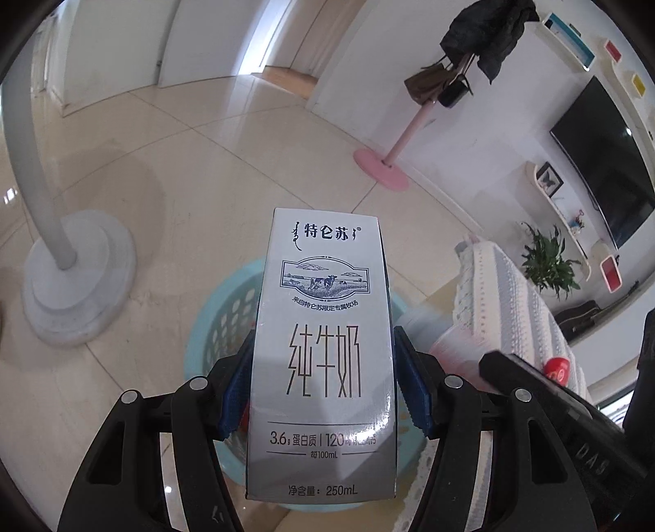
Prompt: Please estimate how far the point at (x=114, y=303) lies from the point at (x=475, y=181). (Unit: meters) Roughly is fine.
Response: 1.78 m

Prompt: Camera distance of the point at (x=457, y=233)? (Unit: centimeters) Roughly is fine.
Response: 135 cm

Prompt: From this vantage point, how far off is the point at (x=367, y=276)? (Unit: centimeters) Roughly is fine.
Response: 11 cm

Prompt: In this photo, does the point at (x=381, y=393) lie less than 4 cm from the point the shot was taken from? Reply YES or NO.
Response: NO

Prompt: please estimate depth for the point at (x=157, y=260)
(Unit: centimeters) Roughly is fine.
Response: 51 cm

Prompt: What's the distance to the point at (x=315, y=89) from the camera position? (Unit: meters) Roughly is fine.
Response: 1.39 m

